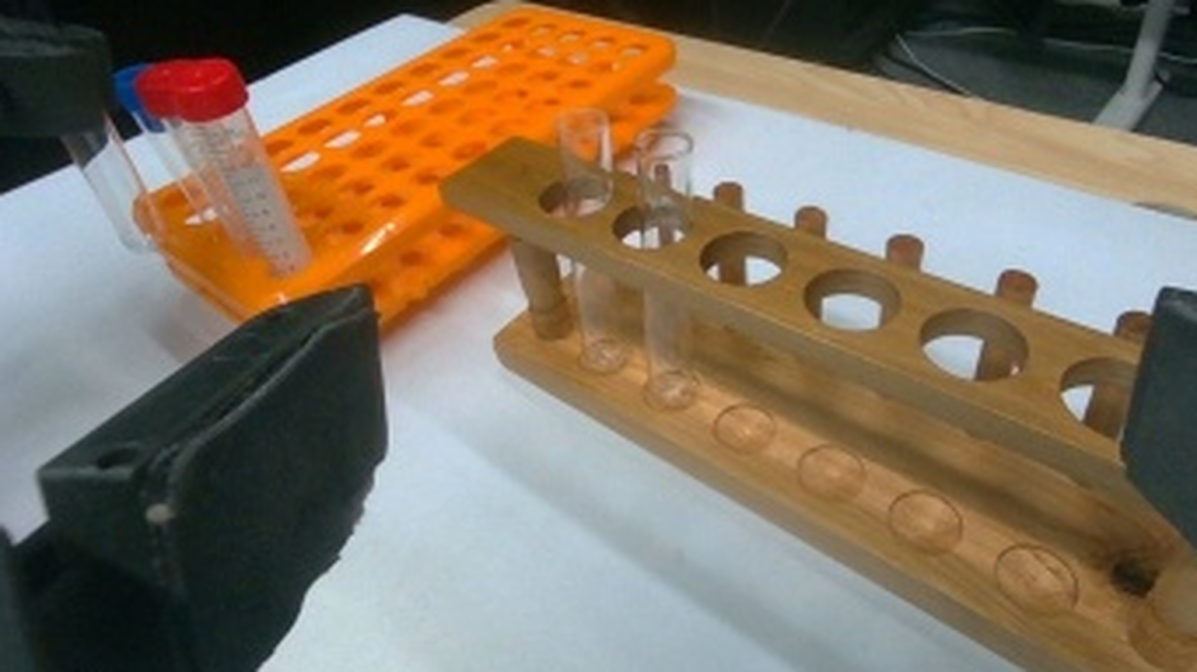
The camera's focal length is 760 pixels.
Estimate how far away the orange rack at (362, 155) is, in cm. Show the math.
Actual span ≈ 24.1 cm
Edge pixels: (203, 293), (671, 47)
Apparent span = √((671 - 203)² + (293 - 47)²) = 529 px
Depth = focal length × actual span / apparent span = 760 × 24.1 / 529 = 34.6 cm
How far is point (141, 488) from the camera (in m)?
0.05
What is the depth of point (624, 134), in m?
0.39
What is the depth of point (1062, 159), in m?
0.40
